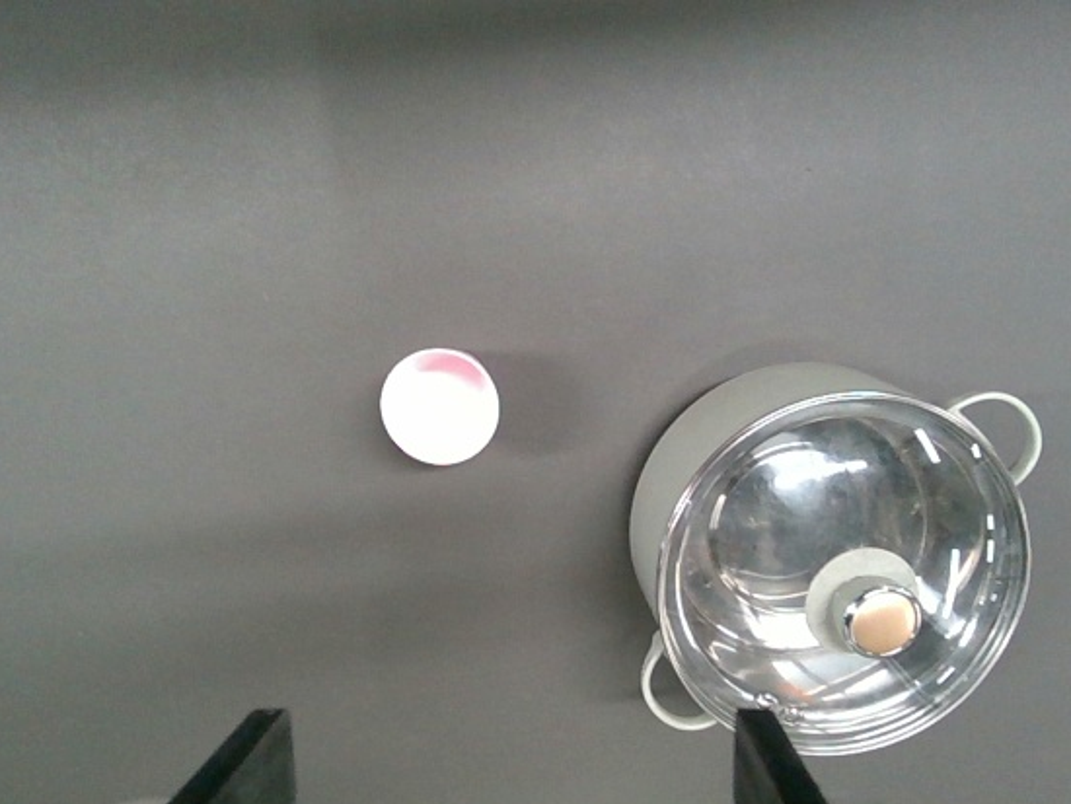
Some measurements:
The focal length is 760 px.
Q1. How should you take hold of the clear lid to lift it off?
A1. Grip it by the knob in its middle and lift it straight up so it doesn't tip or slide.

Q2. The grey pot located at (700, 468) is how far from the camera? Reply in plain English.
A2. The range from the camera to the grey pot located at (700, 468) is 0.463 m.

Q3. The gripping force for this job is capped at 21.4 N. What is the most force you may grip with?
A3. 21.4 N

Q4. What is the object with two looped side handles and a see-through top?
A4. It is a cooking pot with a clear lid.

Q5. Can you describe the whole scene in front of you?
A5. A pale grey pot with a clear lid sits on a plain grey surface, next to a small round white item with a pink patch. Two dark gripper fingers show at the bottom edge of the view.

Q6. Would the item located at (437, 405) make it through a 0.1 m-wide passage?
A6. Yes.

